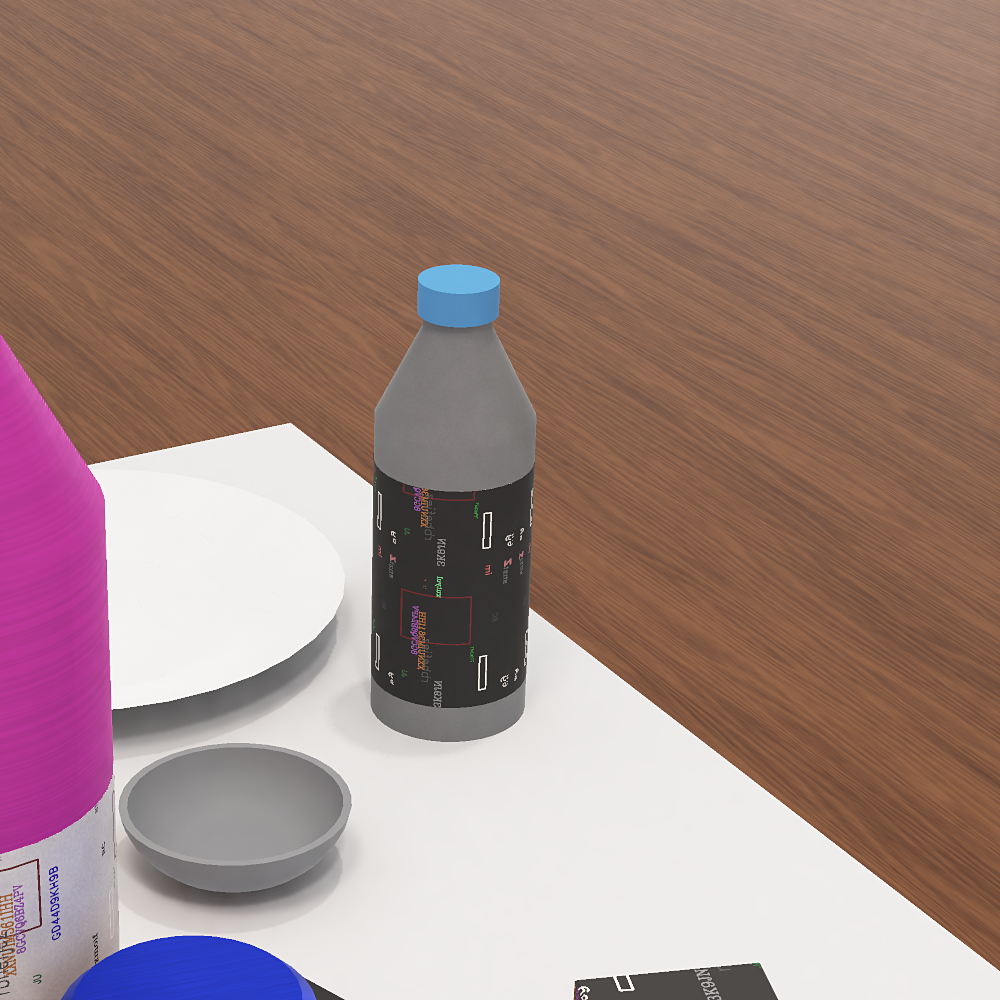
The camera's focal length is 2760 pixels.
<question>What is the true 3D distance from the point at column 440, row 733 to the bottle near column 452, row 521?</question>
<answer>The distance of the point at column 440, row 733 from the bottle near column 452, row 521 is about 0.09 meters.</answer>
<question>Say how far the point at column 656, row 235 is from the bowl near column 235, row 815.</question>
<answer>The actual distance between the point at column 656, row 235 and the bowl near column 235, row 815 is close to 3.11 meters.</answer>
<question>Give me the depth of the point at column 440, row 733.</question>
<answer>Looking through the camera, the point at column 440, row 733 is about 1.05 meters away.</answer>
